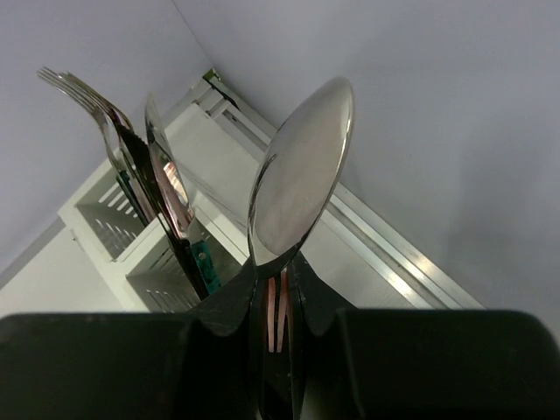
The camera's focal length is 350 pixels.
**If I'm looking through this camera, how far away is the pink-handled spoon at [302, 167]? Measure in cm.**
11.0

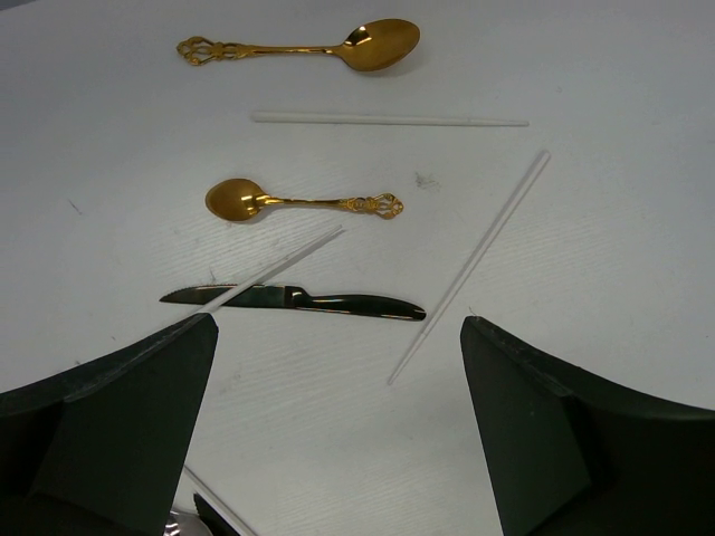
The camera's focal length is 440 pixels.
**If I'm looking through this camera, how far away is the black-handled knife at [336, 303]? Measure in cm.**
35.6

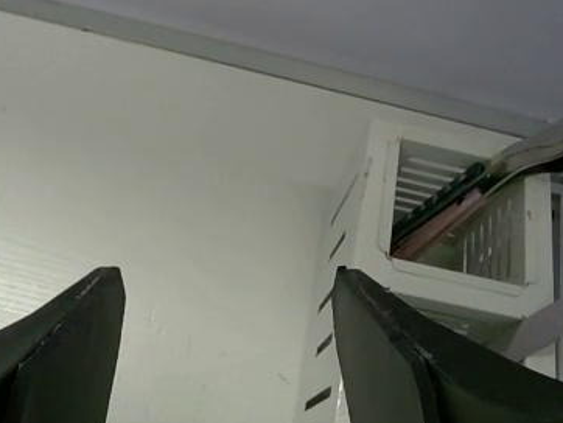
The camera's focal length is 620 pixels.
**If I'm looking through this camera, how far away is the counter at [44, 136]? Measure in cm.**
46.5

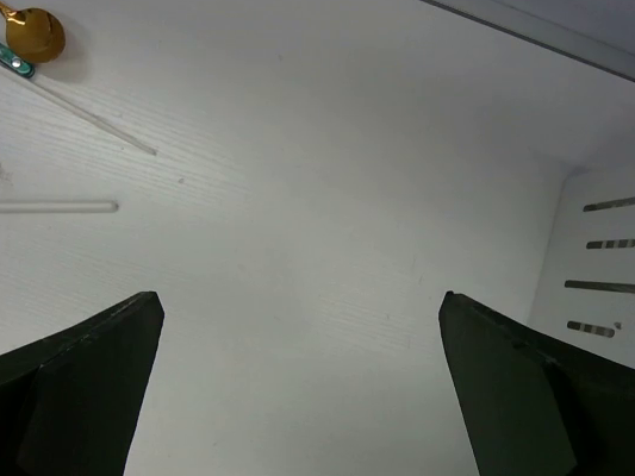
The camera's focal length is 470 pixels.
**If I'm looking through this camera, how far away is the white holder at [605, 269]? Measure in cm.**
33.5

